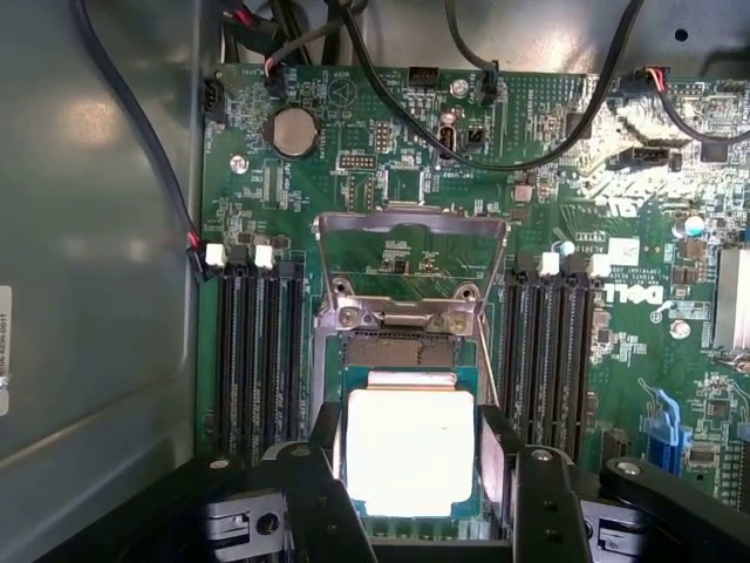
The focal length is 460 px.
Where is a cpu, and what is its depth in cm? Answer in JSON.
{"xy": [411, 452], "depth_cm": 14.0}
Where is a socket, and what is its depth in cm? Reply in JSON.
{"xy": [404, 347], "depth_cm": 20.0}
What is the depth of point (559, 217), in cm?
20.1
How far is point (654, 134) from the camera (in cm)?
19.8
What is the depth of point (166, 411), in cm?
19.0
